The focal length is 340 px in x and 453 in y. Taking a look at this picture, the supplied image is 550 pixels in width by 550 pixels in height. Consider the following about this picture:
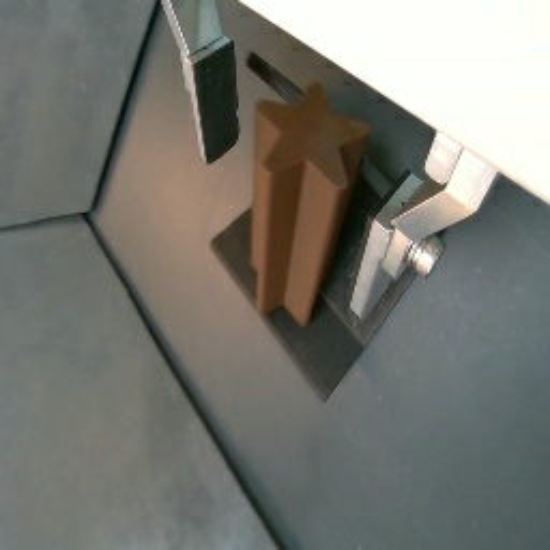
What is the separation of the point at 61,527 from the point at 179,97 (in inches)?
11.72

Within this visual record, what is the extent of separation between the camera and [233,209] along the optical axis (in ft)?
0.937

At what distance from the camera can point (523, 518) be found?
0.196 meters

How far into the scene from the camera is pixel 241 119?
0.899ft

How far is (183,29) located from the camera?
12.8 centimetres

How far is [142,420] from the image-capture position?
1.018 ft

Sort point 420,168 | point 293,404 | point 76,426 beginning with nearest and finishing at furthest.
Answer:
point 420,168 → point 293,404 → point 76,426

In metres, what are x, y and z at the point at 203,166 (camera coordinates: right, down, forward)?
(-0.059, -0.073, 0.299)

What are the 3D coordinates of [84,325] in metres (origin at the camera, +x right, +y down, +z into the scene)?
(-0.189, 0.039, 0.343)

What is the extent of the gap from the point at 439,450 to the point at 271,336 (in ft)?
0.435

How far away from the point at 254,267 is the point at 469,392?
0.152 m

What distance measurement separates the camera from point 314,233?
16.5 centimetres

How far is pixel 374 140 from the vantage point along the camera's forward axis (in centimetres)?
22.3

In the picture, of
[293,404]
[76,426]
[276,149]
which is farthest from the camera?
[76,426]

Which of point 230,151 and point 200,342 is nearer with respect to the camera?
point 230,151

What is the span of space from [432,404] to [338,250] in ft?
0.320

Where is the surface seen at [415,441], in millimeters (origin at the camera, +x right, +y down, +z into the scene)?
(99, 84, 224)

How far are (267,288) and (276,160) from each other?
0.246ft

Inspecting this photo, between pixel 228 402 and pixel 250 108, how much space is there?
0.632 ft

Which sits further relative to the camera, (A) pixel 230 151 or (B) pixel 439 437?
(A) pixel 230 151

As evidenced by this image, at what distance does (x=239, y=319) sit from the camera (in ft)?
0.954

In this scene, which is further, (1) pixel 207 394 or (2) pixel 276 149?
(1) pixel 207 394

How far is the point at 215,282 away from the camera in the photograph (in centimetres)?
30.2
